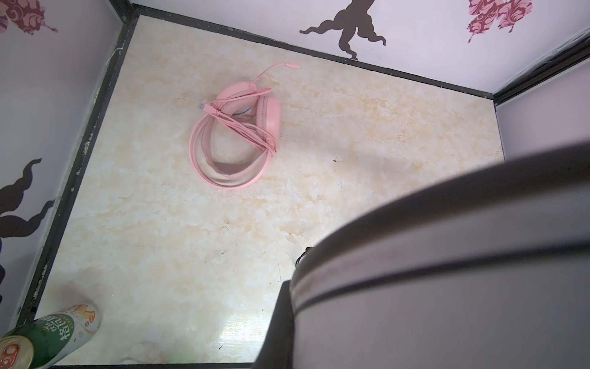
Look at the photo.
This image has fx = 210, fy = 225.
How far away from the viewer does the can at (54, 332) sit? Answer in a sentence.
The distance between the lens and the can at (54, 332) is 0.289 metres.

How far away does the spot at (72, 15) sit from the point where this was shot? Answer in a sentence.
The distance from the camera to the spot at (72, 15) is 0.424 metres.

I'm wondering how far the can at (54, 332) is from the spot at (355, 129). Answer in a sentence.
As the crow flies, the spot at (355, 129) to the can at (54, 332) is 0.656 metres.

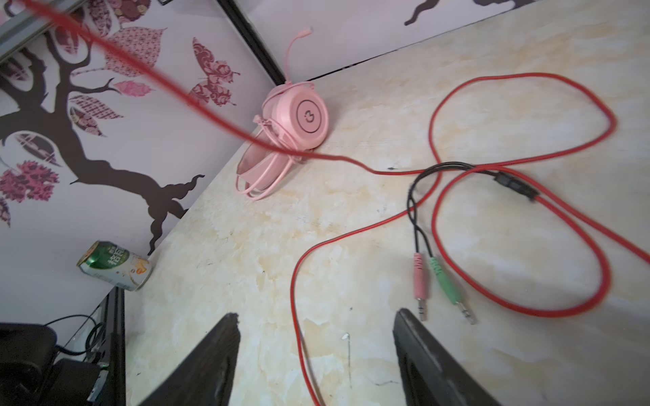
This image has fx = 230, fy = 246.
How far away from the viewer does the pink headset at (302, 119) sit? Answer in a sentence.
The distance between the lens and the pink headset at (302, 119) is 0.376 metres.

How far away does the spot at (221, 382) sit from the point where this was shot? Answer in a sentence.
The distance from the camera to the spot at (221, 382) is 0.080 metres.

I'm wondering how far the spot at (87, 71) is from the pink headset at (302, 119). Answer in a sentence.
As the crow flies, the pink headset at (302, 119) to the spot at (87, 71) is 0.542 metres.

